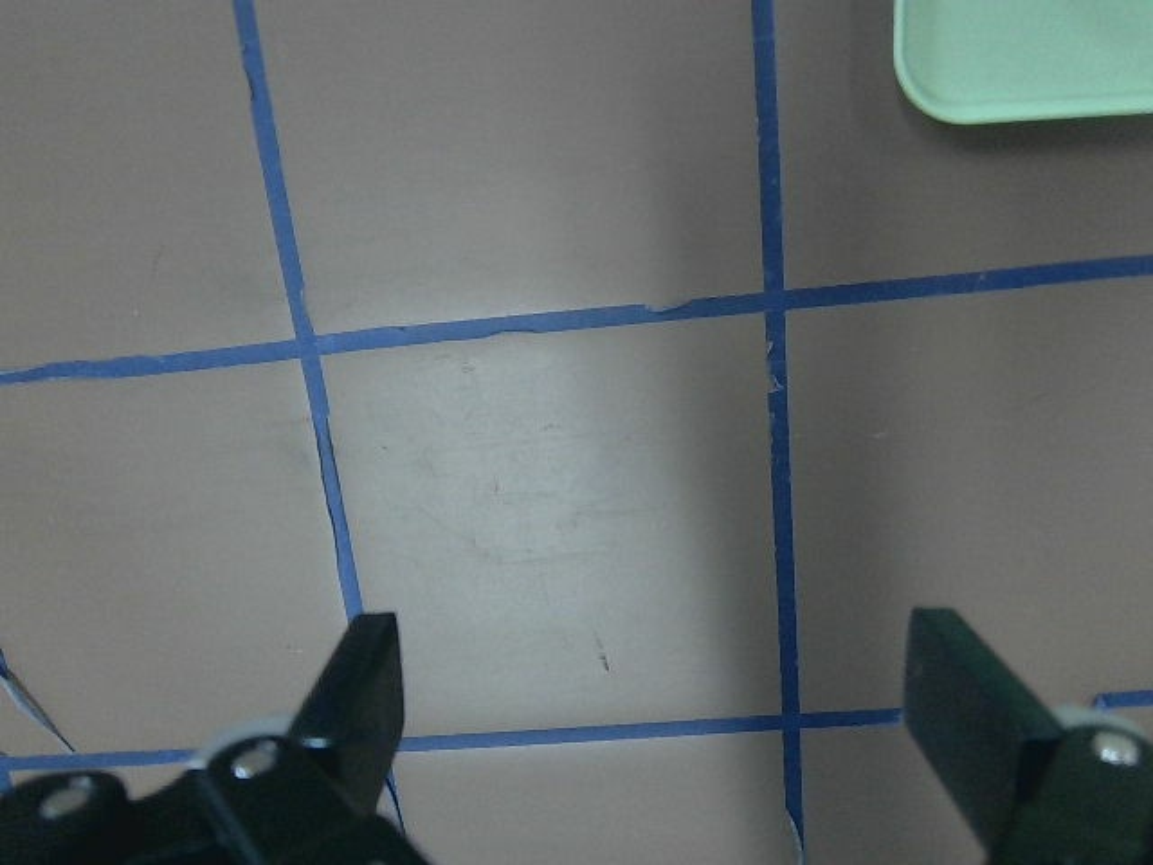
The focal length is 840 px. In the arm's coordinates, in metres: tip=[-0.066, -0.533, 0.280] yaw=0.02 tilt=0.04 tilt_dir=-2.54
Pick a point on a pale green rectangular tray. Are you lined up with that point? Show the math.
Pale green rectangular tray: at (979, 62)
Where the gripper would land: (643, 381)
Offset right in the image ≈ 0.155 m
Offset up in the image ≈ 0.147 m
Image right, in the arm's axes = (cos(yaw), sin(yaw)) = (cos(0.02), sin(0.02)) = (1.000, 0.020)
Image up, in the arm's axes = (-sin(yaw), cos(yaw)) = (-0.020, 1.000)
Move = offset right * image right + offset up * image up = 0.155 * (1.000, 0.020) + 0.147 * (-0.020, 1.000) = (0.152, 0.150) m
New position = tip + move = (-0.066, -0.533) + (0.152, 0.150) = (0.086, -0.383) m
Distance to move = sqrt(0.152^2 + 0.150^2) = 0.214 m
Lined up (within 0.02 m)? 0.214 >= 0.02, so no
